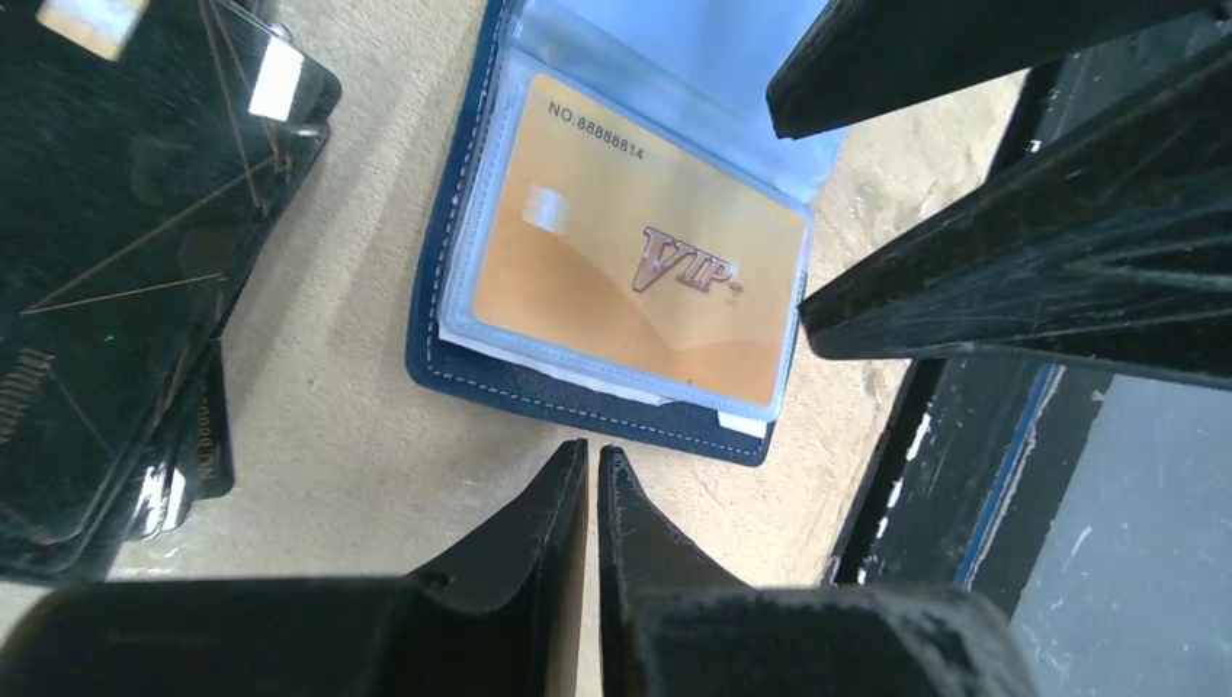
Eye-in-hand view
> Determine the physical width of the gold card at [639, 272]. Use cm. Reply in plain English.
The gold card at [639, 272]: about 5.4 cm.
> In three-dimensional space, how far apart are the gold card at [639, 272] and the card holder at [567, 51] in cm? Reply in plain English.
Straight line: 5.1 cm.
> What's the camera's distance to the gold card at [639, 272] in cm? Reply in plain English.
Around 14.3 cm.
